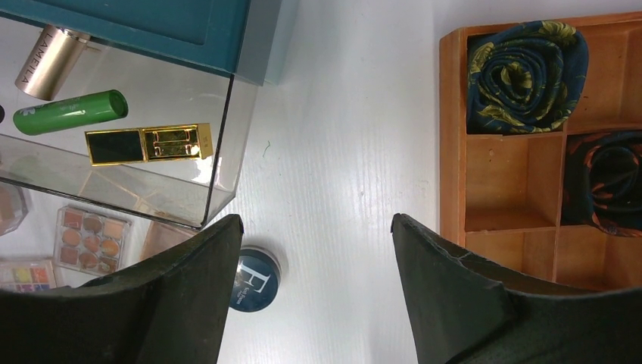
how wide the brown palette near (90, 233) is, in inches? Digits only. 2.8
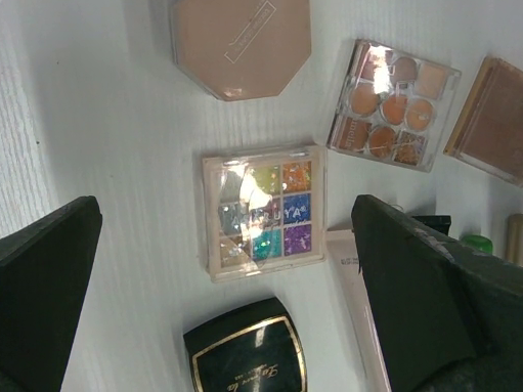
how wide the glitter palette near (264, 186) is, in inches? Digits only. 2.7
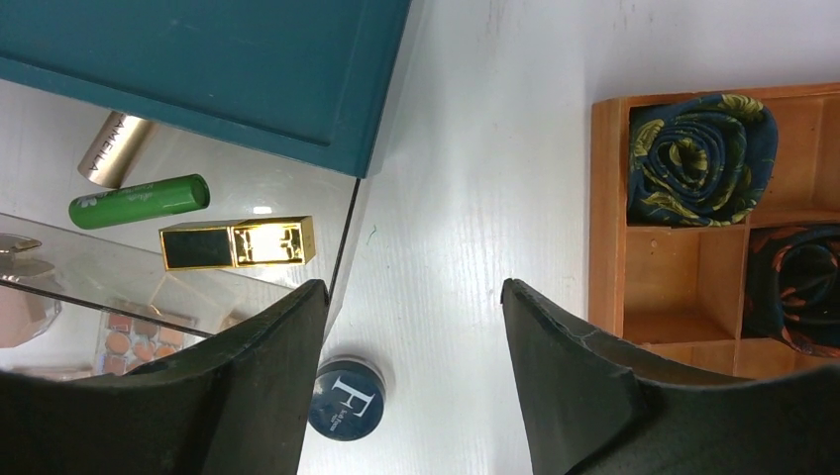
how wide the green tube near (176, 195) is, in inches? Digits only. 0.7
